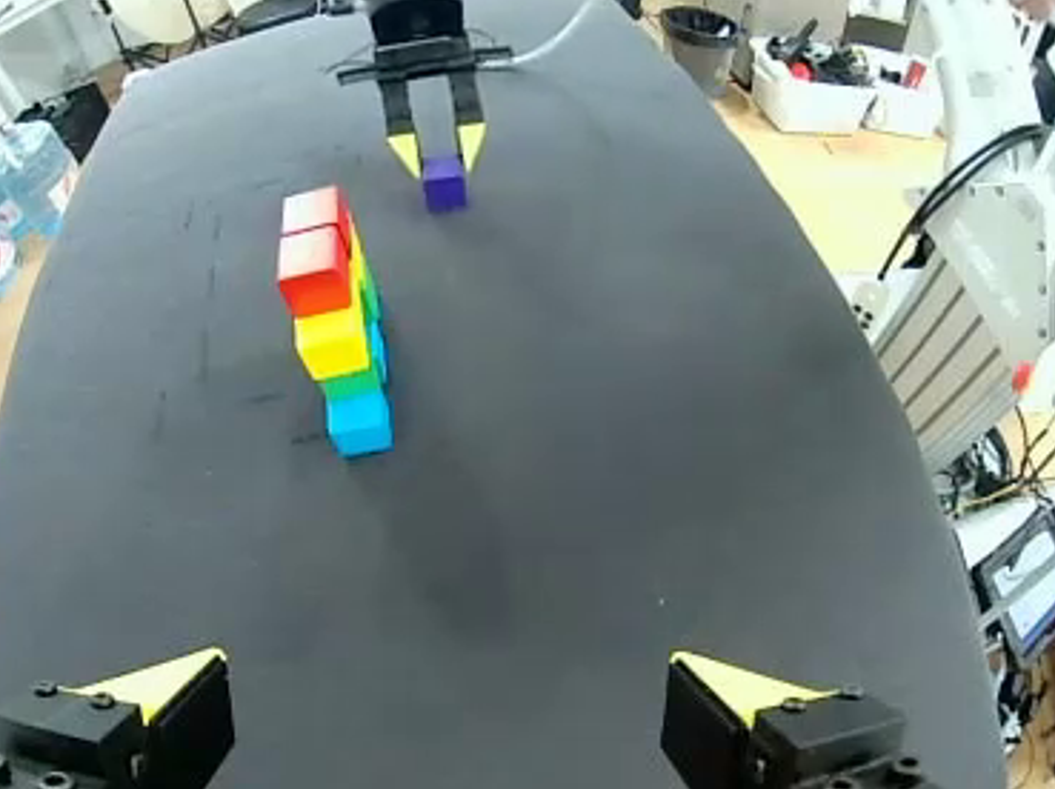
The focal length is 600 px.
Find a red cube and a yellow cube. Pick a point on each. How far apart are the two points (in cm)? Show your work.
Red cube: pixel (313, 258), depth ≈ 26.9 cm
Yellow cube: pixel (333, 341), depth ≈ 28.3 cm
Offset in the image plane ≈ 3.9 cm
Depth offset = 28.3 - 26.9 = 1.4 cm
Distance = sqrt(offset in the image plane^2 + depth offset^2) = sqrt(3.9^2 + 1.4^2) = 4.1 cm
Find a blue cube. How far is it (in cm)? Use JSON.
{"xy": [364, 415], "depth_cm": 33.0}
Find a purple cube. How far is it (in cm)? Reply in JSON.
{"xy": [447, 178], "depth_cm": 41.4}
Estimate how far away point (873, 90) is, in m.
1.368
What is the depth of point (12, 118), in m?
2.079
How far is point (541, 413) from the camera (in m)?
0.350
